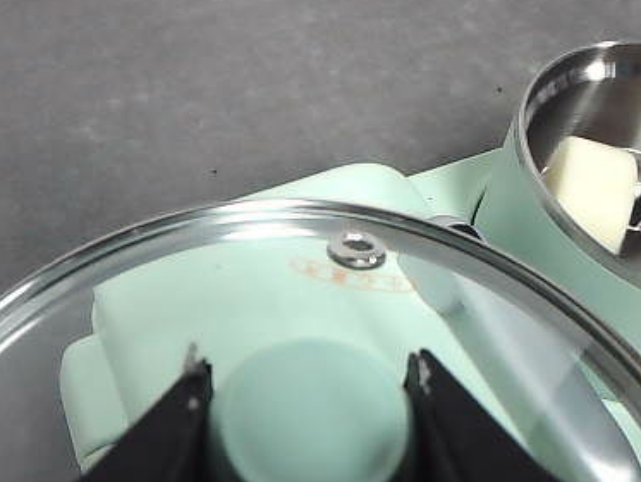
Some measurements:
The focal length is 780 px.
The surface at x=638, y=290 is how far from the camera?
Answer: From the lens, the surface at x=638, y=290 is about 31.4 cm away.
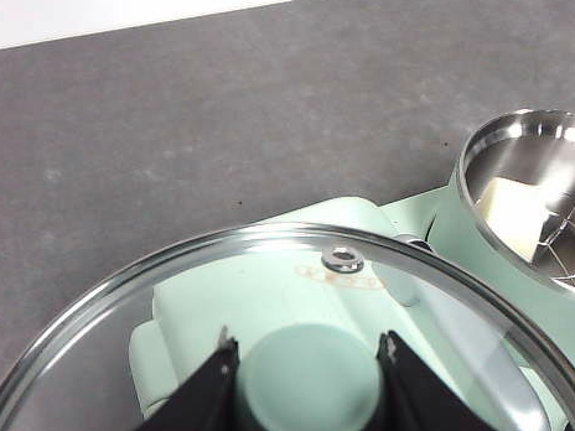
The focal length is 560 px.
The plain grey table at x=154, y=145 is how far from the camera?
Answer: From the lens, the plain grey table at x=154, y=145 is about 53.6 cm away.
